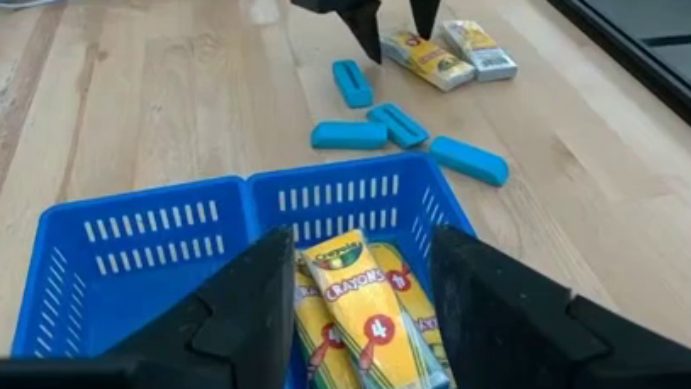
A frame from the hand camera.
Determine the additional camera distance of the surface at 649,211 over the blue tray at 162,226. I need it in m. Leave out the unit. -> 0.071
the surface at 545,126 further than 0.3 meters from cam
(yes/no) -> Yes
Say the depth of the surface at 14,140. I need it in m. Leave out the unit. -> 0.422
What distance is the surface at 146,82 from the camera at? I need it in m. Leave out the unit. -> 0.487
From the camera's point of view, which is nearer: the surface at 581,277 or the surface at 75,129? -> surface at 581,277
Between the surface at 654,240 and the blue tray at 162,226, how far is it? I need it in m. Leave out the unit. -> 0.313
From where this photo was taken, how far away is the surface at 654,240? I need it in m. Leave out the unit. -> 0.371
